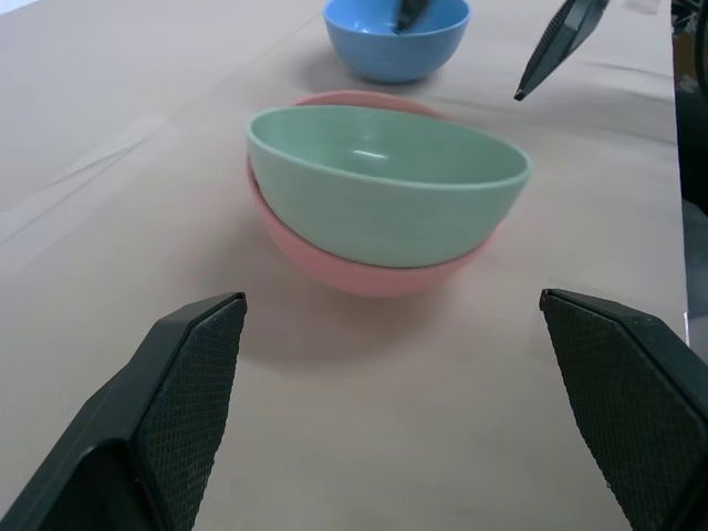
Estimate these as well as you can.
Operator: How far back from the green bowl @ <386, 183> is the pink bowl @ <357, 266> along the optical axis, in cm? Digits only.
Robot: 3.0
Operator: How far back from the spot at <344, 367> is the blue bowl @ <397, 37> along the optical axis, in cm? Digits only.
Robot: 14.7
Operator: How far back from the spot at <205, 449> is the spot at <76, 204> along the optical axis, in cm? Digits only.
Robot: 21.2
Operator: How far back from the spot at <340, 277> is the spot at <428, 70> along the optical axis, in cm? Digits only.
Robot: 18.8
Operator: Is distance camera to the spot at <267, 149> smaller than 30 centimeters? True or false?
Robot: True
